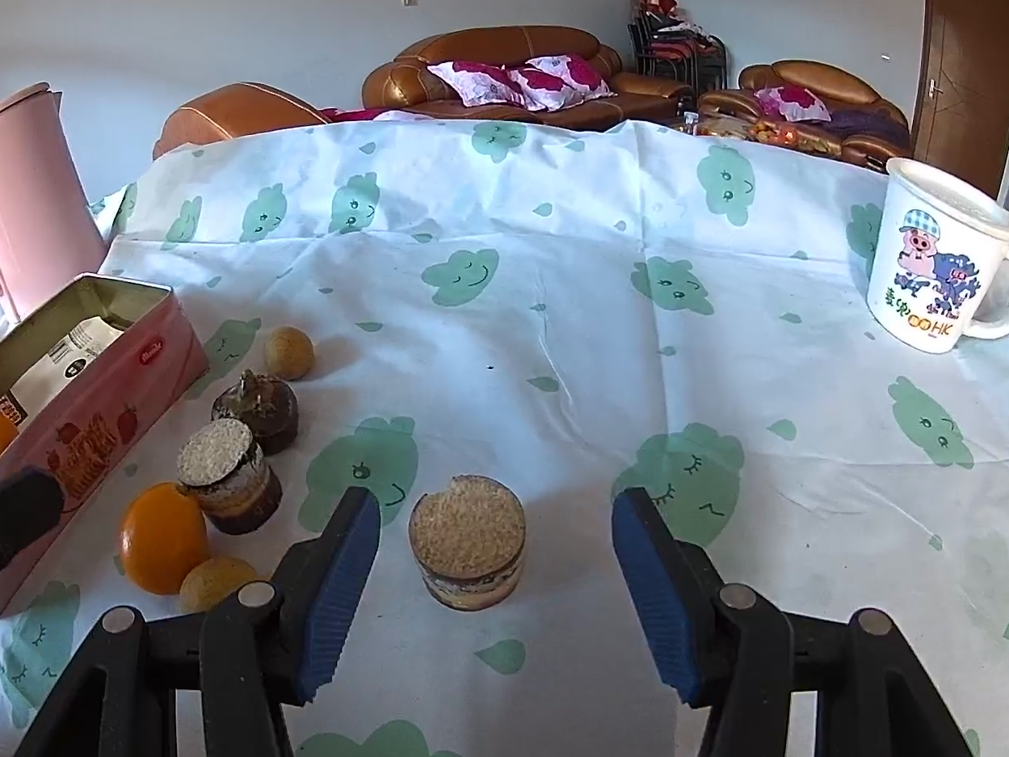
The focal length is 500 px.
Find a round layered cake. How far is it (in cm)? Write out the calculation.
Pixel: (467, 528)
Opposite edges: (410, 543), (524, 543)
Span in the image = 524 - 410 = 114 px
Real span: about 3.1 cm
Depth = focal length * real span / span in the image = 500 * 3.1 / 114 = 13.6 cm
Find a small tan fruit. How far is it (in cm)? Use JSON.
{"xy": [287, 354], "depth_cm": 22.1}
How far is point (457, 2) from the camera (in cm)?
247.9
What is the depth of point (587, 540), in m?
0.15
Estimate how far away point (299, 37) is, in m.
2.00
